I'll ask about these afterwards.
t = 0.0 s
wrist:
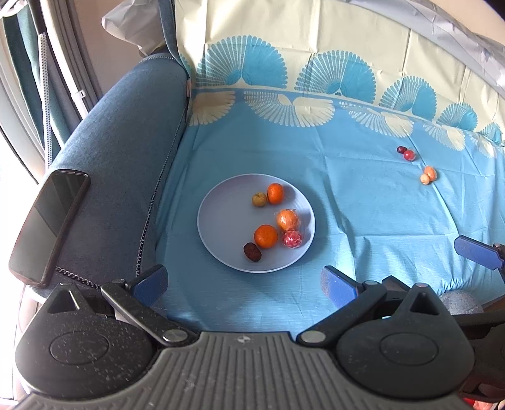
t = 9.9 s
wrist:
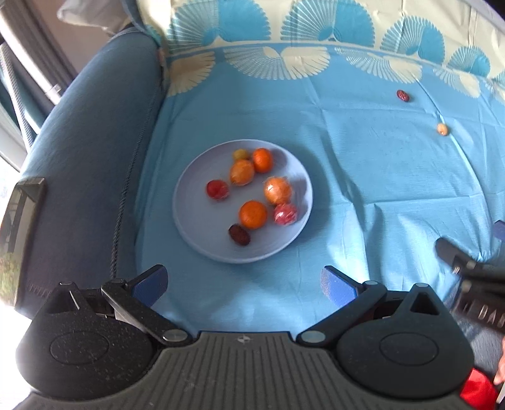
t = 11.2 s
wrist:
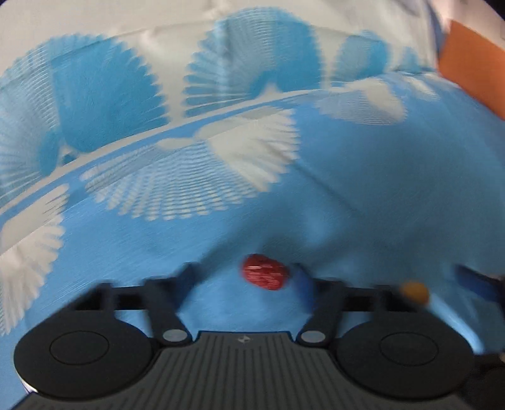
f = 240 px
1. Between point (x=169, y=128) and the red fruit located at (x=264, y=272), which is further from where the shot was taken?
Point (x=169, y=128)
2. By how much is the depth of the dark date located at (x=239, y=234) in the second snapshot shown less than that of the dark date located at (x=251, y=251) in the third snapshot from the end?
5.5 cm
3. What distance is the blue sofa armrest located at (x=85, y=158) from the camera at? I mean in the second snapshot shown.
Approx. 26.4 cm
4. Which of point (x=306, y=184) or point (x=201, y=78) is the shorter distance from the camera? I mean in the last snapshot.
Point (x=306, y=184)
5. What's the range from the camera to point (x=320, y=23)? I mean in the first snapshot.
Approx. 47.2 cm
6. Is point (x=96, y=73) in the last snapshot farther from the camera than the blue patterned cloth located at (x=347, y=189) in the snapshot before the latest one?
No
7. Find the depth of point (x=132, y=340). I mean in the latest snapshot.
Approx. 5.4 cm
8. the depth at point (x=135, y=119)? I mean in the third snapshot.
Approx. 23.8 cm
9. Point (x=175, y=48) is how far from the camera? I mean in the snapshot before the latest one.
Approx. 47.1 cm
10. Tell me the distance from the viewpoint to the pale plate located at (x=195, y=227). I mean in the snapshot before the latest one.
Approx. 31.6 cm
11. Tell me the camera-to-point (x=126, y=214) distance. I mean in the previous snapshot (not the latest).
Approx. 32.4 cm
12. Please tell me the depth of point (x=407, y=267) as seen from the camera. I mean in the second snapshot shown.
Approx. 26.4 cm
